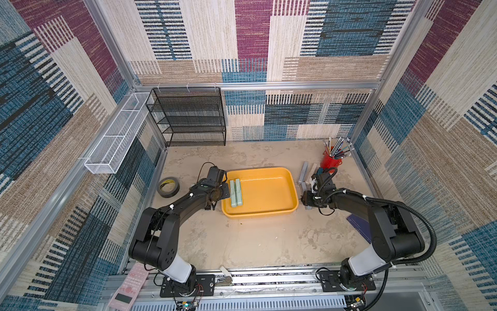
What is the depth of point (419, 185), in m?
0.776
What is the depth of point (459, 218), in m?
0.629
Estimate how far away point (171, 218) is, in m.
0.472
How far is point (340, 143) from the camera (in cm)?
102.8
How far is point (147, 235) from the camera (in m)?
0.485
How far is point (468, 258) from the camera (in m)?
0.609
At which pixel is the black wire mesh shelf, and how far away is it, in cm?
(183, 116), 111.0 cm
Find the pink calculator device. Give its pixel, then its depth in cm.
(128, 291), 73.0 cm
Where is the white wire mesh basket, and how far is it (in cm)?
(108, 155), 72.1 cm
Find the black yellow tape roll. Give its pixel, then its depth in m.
(167, 188), 1.031 m
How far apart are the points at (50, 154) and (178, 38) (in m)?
0.605
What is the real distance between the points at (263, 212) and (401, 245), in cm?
53.5
